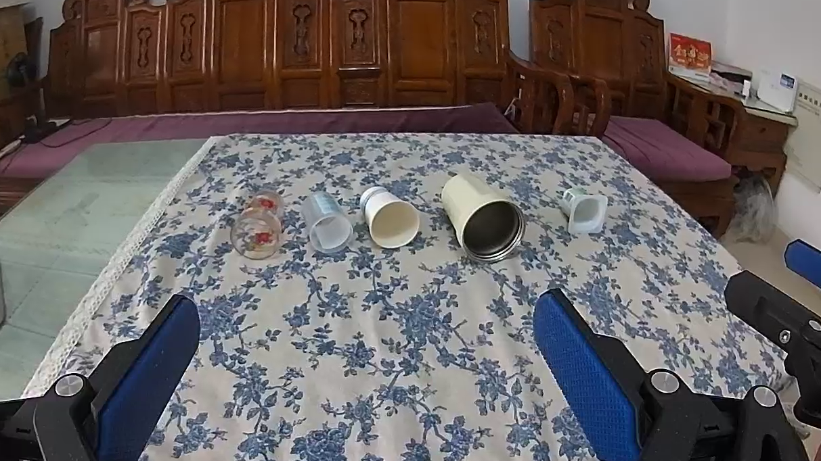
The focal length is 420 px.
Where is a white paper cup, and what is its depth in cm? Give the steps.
Pixel: (392, 221)
Endpoints: (373, 240), (399, 199)
Size in pixels = √((399 − 373)² + (240 − 199)²) = 49 px
True size ≈ 6.6 cm
Distance from the camera = focal length × true size ÷ size in pixels = 420 × 6.6 ÷ 49 = 56.6 cm
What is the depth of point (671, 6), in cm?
146.5
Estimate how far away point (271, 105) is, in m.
1.59
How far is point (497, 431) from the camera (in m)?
0.31
